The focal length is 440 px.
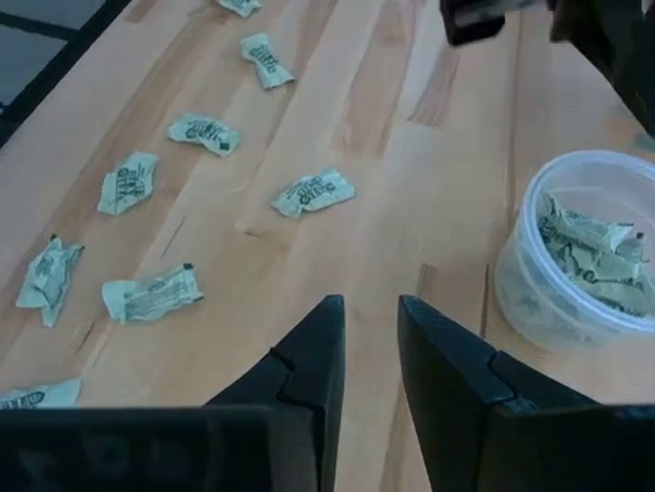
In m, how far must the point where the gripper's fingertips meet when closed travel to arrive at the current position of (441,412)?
0.036

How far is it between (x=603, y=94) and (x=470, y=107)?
133 millimetres

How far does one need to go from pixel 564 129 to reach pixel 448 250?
0.169 meters

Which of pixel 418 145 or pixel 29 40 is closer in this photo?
pixel 418 145

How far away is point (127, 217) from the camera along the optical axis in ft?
0.998

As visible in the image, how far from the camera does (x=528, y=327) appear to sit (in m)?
0.262

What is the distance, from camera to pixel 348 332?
27.2cm

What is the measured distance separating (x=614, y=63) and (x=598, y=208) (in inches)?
3.57

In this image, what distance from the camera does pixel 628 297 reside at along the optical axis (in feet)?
0.713

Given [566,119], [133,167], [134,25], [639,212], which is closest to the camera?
[639,212]

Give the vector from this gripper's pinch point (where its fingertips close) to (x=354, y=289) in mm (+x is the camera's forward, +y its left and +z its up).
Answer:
(178, -4, -10)

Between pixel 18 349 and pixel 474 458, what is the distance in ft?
0.917

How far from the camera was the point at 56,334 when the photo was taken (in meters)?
0.263

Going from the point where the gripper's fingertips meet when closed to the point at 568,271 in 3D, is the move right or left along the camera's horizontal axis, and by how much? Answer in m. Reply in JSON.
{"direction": "right", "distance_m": 0.113}

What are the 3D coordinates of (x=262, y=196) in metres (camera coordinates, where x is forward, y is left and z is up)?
(0.319, 0.046, 0.036)

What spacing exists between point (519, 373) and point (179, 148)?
1.043 feet

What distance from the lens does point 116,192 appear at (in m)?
0.307

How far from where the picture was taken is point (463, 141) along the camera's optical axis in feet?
1.168

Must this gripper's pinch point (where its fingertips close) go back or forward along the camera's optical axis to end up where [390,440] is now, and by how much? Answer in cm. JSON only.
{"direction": "forward", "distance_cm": 13.4}

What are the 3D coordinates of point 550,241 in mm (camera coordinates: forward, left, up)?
(241, -123, 3)

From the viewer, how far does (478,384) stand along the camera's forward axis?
6.4 centimetres

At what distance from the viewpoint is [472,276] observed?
29.6cm

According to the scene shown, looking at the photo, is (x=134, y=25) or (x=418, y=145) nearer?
(x=418, y=145)

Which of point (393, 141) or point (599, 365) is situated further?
point (393, 141)

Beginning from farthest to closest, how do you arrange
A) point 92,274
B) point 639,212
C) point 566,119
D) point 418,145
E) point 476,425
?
1. point 566,119
2. point 418,145
3. point 92,274
4. point 639,212
5. point 476,425

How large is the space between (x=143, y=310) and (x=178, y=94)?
0.618ft

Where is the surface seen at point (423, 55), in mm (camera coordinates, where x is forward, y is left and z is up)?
(408, -89, 176)
